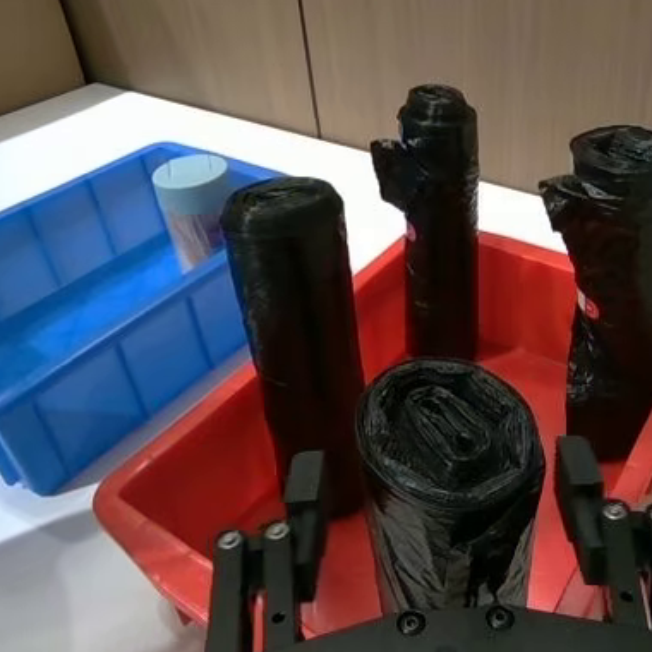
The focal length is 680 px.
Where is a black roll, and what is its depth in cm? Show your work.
Position in the image: (446, 434)
Edges: (368, 487), (543, 478)
Apparent size = √((543 - 368)² + (487 - 478)²) = 175 px
Real size ≈ 3.8 cm
Depth = focal length × real size / apparent size = 680 × 3.8 / 175 = 14.8 cm
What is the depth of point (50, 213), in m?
0.456
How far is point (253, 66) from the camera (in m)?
0.690
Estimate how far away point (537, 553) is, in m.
0.299
